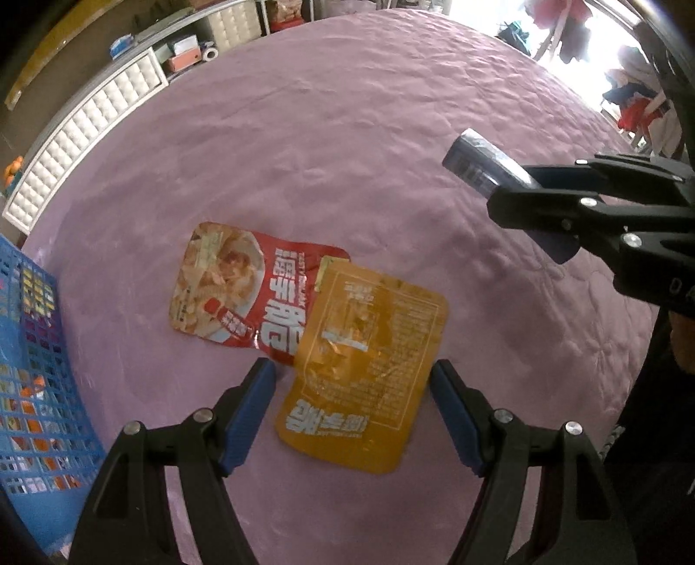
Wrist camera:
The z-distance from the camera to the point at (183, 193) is 6 inches.
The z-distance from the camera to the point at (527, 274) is 5 inches.
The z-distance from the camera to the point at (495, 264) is 5 inches.
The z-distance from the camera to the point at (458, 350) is 5 inches.
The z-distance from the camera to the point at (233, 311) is 5 inches.
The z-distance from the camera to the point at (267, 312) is 5 inches.
